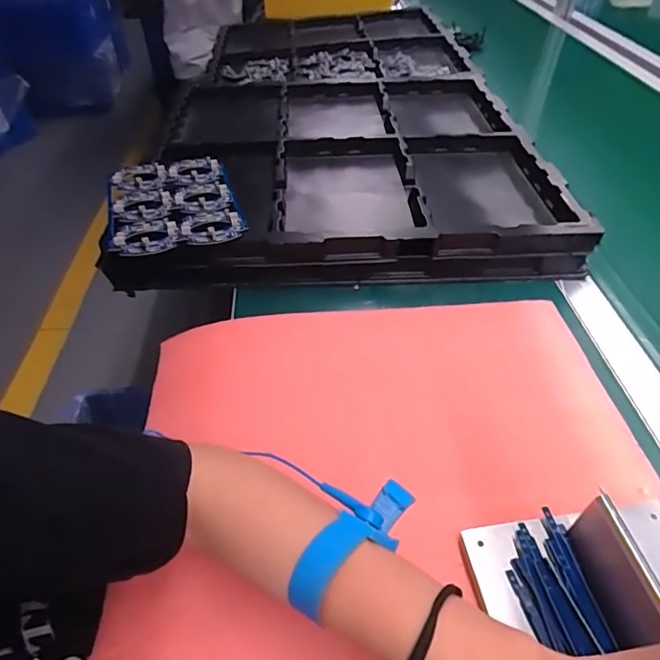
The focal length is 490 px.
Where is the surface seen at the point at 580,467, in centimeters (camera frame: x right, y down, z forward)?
(18.7, 10.3, 36.3)

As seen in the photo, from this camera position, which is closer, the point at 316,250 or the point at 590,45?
the point at 316,250

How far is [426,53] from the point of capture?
3.344 feet

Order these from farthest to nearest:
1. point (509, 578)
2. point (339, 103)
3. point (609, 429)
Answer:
point (339, 103) → point (609, 429) → point (509, 578)

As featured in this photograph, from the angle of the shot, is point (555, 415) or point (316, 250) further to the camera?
point (316, 250)

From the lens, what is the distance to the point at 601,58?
1384mm

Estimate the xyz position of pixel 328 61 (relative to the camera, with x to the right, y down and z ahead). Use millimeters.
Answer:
(-4, -555, 1005)

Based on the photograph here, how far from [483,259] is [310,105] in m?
0.50

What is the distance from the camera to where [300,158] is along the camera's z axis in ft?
2.23

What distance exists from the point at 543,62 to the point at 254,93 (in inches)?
40.18

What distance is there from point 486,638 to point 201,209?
1.551ft

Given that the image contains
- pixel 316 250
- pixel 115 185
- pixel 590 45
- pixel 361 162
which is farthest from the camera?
pixel 590 45

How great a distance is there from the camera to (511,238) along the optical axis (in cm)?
50.8

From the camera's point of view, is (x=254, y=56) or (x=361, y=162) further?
(x=254, y=56)

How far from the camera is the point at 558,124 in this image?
1580mm

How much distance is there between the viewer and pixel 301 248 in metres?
0.50

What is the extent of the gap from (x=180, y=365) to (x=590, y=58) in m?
1.52

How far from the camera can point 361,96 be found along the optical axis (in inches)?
33.92

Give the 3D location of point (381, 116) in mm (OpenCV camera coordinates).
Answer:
(83, -345, 784)

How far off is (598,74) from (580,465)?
148.4 centimetres

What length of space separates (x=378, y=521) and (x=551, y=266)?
385mm

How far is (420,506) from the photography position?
1.072ft

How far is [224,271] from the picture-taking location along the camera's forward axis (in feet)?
1.70
